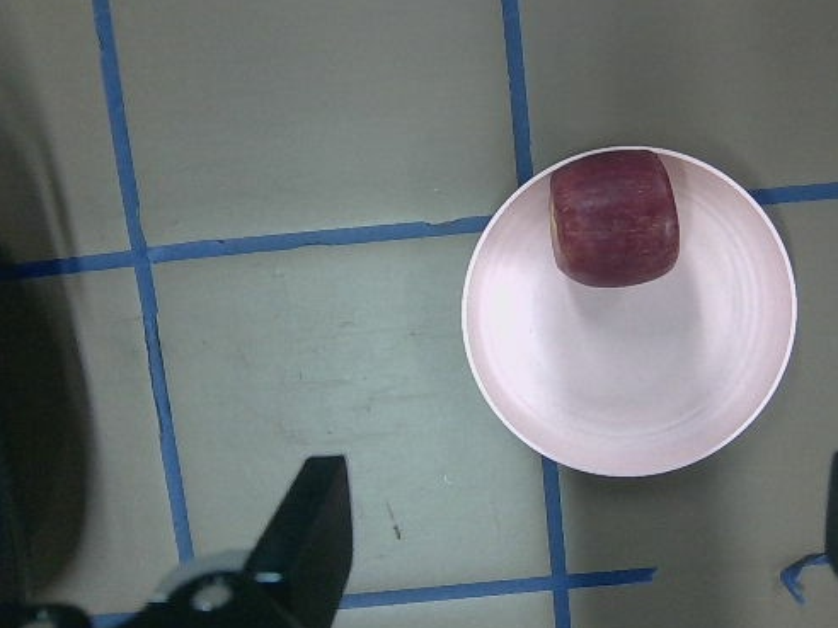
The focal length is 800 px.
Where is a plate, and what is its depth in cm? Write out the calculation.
Pixel: (637, 387)
Edge pixels: (462, 311), (796, 311)
Apparent size = 796 - 462 = 334 px
Physical size ≈ 19.8 cm
Depth = focal length · physical size / apparent size = 800 · 19.8 / 334 = 47.4 cm
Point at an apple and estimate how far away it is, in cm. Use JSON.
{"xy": [612, 220], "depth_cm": 40.8}
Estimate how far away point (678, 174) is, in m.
0.468
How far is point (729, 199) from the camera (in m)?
0.466
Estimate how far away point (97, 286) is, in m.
0.491
